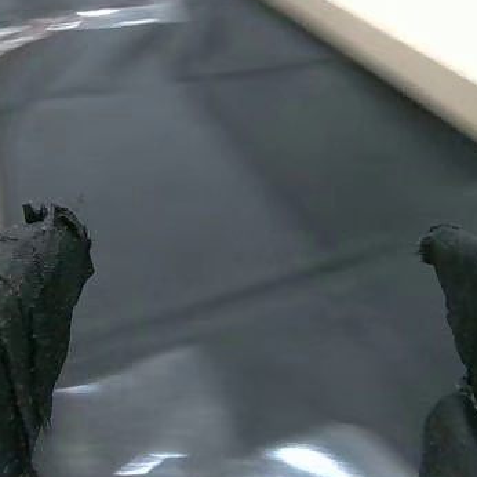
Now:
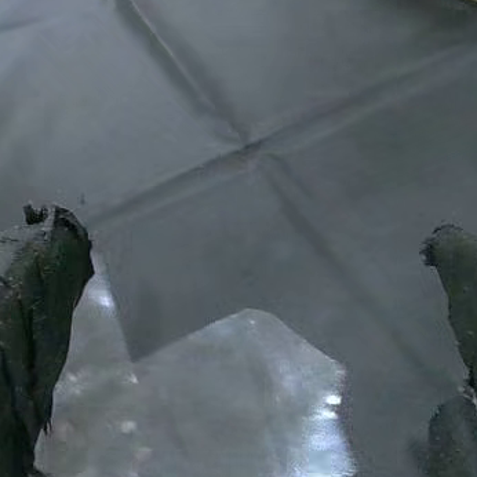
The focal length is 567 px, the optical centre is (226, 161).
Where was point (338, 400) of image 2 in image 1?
out of view
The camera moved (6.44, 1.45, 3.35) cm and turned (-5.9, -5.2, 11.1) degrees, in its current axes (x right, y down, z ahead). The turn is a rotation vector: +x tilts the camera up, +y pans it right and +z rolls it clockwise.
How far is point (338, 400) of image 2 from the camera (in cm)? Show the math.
Match in image 1: out of view, so can't triangulate
Depth: about 14.6 cm
